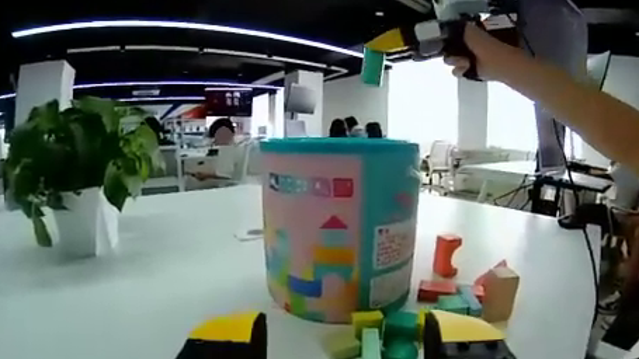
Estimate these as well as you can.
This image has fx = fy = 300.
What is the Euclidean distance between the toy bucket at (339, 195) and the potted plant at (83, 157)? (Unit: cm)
40.8 centimetres
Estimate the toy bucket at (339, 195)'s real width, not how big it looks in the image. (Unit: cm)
17.1 centimetres
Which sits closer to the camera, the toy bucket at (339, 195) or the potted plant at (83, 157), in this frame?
the toy bucket
